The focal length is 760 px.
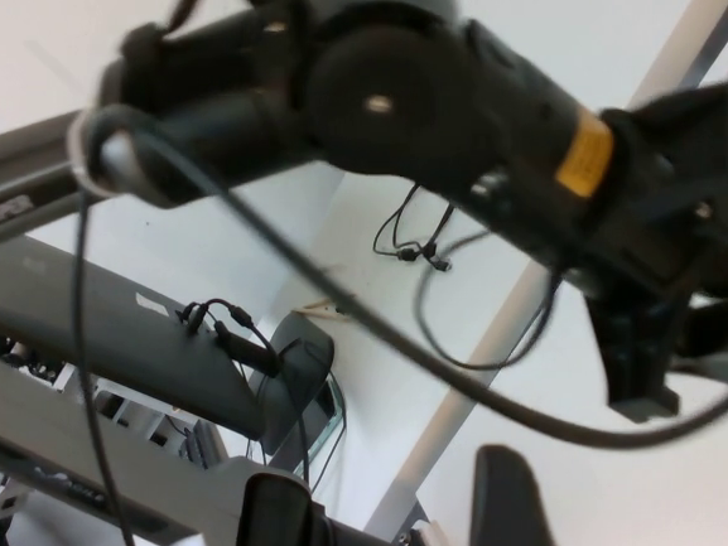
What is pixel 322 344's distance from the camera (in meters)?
0.98

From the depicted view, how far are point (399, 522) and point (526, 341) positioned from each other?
0.697ft

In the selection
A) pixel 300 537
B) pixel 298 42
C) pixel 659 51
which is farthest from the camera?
pixel 659 51

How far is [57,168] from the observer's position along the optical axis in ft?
0.98

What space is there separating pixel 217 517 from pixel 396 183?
642 mm

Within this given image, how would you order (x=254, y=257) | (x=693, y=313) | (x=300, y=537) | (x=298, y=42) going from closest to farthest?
(x=298, y=42)
(x=693, y=313)
(x=300, y=537)
(x=254, y=257)

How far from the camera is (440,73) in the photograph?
10.25 inches

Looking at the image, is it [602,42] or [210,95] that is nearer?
[210,95]

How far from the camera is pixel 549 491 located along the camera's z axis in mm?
528

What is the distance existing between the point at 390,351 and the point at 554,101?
1.838 feet

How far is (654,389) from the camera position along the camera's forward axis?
1.007 feet

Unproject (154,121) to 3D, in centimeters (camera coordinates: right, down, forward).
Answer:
(-7.5, -5.4, 27.4)

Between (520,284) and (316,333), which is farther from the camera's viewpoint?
(316,333)

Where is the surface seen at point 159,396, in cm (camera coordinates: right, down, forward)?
(-21.1, 12.8, 78.5)

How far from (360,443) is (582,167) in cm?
54.8

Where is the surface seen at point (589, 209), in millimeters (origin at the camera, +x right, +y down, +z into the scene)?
(86, -24, 296)

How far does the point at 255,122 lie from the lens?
0.27 m

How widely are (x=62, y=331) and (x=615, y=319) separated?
59.2cm

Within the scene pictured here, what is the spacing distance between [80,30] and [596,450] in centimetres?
121.4

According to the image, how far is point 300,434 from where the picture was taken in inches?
34.84

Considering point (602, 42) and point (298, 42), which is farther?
point (602, 42)

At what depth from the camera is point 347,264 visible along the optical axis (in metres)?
1.06

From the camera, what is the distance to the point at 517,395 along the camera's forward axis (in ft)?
2.01
